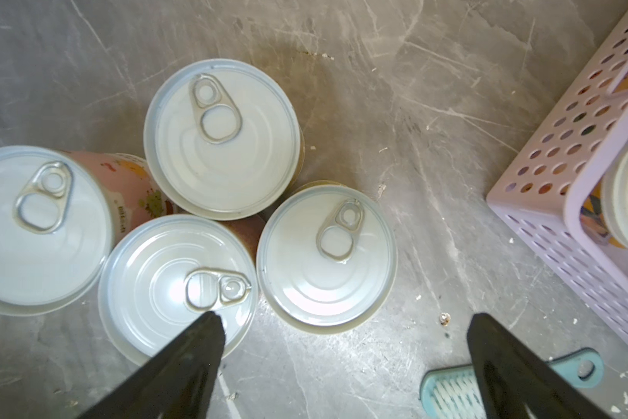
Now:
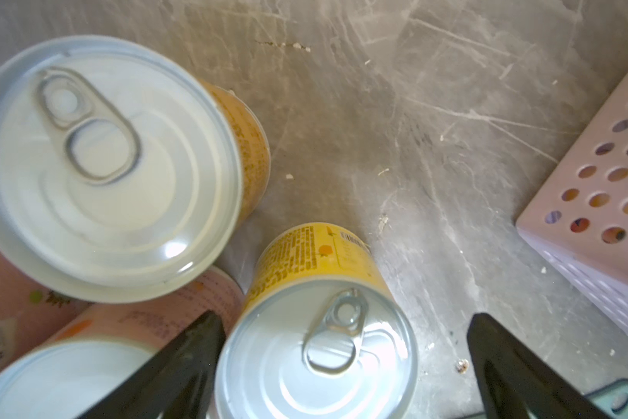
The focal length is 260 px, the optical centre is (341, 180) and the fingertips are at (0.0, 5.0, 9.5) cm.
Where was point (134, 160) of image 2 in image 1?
[238, 131]
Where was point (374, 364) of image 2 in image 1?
[365, 260]
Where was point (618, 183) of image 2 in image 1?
[552, 157]
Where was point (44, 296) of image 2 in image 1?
[145, 204]
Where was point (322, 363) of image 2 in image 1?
[330, 252]
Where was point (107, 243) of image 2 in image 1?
[210, 181]
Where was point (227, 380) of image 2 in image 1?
[265, 253]
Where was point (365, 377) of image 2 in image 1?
[358, 268]
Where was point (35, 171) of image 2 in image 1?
[179, 130]
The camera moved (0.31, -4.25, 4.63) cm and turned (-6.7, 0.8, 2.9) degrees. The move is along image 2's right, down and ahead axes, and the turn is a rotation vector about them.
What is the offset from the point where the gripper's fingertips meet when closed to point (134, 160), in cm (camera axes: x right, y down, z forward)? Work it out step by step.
Same point in image 1: (238, 131)
Lens distortion: small, but non-square pixels can throw off triangulation
Depth ≈ 7.9 cm
Right of the camera = (x - centre x) · depth / focal length = (134 - 341) · 7.9 / 260 = -6.3 cm
Down from the camera = (y - centre y) · depth / focal length = (160 - 180) · 7.9 / 260 = -0.6 cm
Offset = (right, down, depth) - fingertips = (-6.3, -0.6, 7.9) - (0.0, 5.0, 9.5) = (-6.3, -5.6, -1.6) cm
Would the fingertips close on that exact spot? no
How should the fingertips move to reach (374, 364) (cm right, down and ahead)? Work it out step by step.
Same point in image 1: (365, 260)
Lens distortion: small
Corrected for the turn = (365, 260) rotated by (6.7, -0.8, -2.9) degrees = (364, 226)
Disparity in y = 226 - 364 = -138 px
Pixels from centre = 226 - 180 = 46 px
Depth = (focal length · move down - pixels from centre · move ahead) / disparity = (260 · (-4.25) - 46 · 4.63) / (-138) = (-1105 - 212.98) / (-138) = -1317.98 / (-138) = 9.6 cm
Right of the camera ≈ 1.2 cm
Down from the camera ≈ 6.4 cm
Offset = (right, down, depth) - fingertips = (1.2, 6.4, 9.6) - (0.0, 5.0, 9.5) = (1.2, 1.4, 0.1) cm
Would the fingertips close on that exact spot? maybe
